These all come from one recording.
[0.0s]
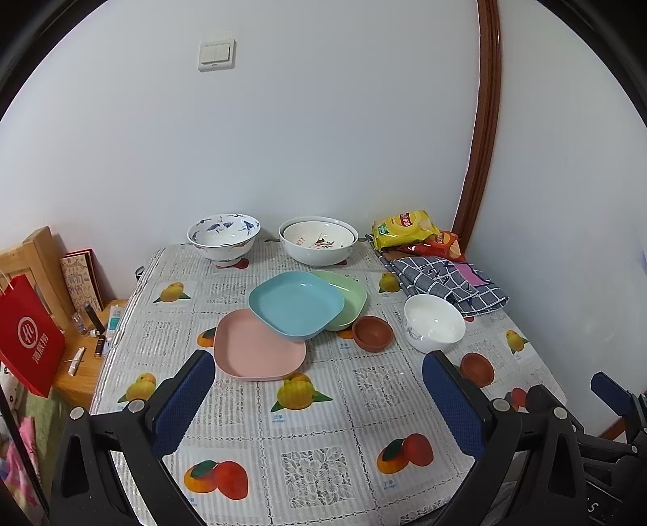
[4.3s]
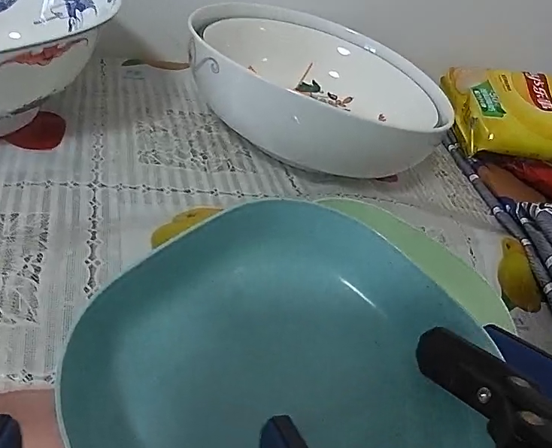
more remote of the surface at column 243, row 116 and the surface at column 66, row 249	the surface at column 243, row 116
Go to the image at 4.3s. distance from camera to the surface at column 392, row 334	0.170 metres
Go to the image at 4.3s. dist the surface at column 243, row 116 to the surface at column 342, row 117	0.060 metres
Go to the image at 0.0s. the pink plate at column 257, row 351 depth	0.381 metres
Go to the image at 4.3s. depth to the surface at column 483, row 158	0.433 metres
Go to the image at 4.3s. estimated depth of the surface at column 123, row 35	0.363 metres
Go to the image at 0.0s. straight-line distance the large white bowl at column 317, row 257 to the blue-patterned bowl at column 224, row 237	0.266 metres
